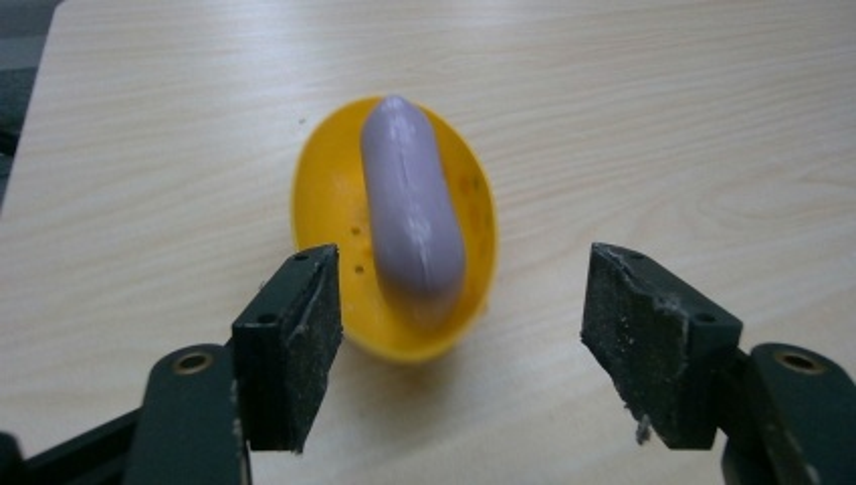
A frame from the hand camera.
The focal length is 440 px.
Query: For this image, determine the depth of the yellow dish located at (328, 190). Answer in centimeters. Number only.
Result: 19.8
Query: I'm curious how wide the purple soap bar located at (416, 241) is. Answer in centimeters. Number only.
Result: 2.9
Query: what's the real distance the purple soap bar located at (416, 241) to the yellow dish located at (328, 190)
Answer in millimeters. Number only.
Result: 67
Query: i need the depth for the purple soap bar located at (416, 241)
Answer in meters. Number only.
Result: 0.149
